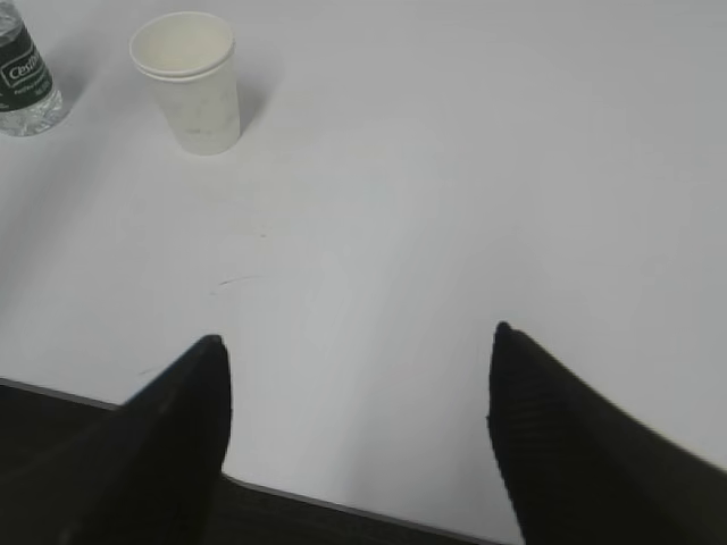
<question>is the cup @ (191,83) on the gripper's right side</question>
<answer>Nope.</answer>
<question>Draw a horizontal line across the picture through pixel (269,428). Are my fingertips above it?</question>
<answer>Yep.</answer>
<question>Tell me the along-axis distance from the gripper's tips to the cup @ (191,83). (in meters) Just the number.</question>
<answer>0.307</answer>
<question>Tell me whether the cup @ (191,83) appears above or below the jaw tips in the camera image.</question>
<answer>Above.</answer>
